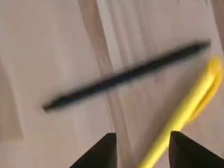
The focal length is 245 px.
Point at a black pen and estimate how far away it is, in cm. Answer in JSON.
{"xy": [125, 77], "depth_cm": 19.7}
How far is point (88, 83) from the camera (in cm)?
20.7
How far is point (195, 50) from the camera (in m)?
0.188
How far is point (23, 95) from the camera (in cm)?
21.7
